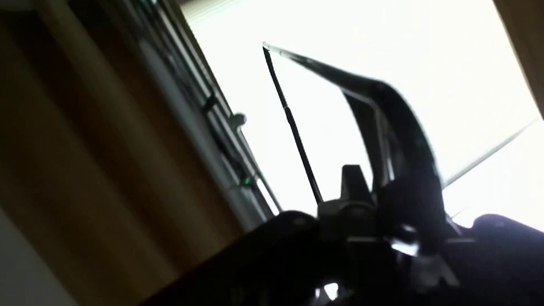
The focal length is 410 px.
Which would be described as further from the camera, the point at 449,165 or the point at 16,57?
the point at 449,165

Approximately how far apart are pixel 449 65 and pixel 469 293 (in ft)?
4.308

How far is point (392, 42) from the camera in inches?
47.30

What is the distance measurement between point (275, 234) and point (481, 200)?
1.476m

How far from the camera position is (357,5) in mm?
1162

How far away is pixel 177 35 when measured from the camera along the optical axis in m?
0.214

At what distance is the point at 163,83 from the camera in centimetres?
21.7

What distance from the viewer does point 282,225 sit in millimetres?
116

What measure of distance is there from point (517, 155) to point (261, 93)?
93.1 centimetres

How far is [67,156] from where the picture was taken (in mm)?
944

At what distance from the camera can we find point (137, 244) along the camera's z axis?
993 millimetres

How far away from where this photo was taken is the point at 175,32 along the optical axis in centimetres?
21.3

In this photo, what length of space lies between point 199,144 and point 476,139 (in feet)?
4.279

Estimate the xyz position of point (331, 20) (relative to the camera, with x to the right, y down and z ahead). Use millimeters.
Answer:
(168, -377, 1151)

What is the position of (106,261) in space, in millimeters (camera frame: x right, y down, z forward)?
(-394, 258, 1015)

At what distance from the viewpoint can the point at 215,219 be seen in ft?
3.536

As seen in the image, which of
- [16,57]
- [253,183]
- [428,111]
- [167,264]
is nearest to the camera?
[253,183]

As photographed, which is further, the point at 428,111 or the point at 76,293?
the point at 428,111

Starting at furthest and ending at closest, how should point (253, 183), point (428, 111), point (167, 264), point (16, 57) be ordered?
point (428, 111) → point (167, 264) → point (16, 57) → point (253, 183)

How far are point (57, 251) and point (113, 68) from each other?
1.465ft

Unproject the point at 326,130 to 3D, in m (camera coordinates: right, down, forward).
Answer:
(0.157, -0.065, 1.181)

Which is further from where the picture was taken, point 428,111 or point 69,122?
point 428,111

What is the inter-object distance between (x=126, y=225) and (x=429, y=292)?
97.9cm
